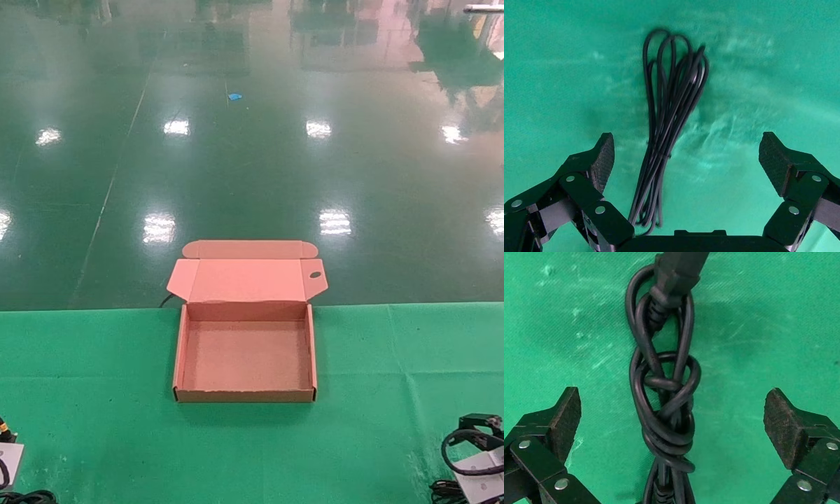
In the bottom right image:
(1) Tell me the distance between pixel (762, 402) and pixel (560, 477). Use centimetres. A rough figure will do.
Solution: The distance is about 15cm.
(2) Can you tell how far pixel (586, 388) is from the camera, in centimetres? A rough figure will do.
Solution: Maybe 19cm.
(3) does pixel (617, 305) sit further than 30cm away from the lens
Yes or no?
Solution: No
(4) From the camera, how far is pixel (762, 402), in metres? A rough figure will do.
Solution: About 0.20m from the camera.
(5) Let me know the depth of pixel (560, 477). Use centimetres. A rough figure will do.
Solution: About 9cm.
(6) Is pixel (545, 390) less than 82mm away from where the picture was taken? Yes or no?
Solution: No
